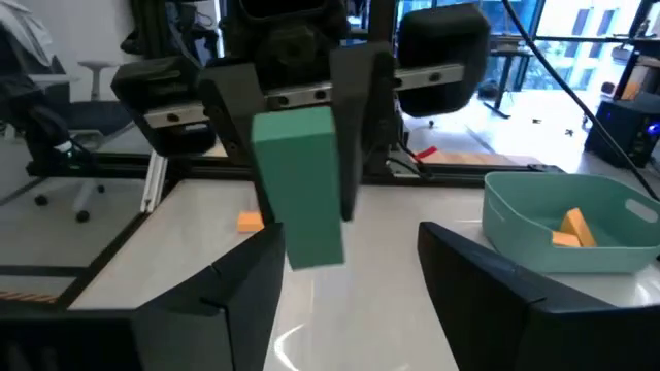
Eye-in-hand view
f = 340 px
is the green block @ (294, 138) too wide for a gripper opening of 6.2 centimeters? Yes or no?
No.
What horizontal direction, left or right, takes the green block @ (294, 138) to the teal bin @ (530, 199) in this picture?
Right.
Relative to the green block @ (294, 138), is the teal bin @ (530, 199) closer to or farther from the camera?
Farther.
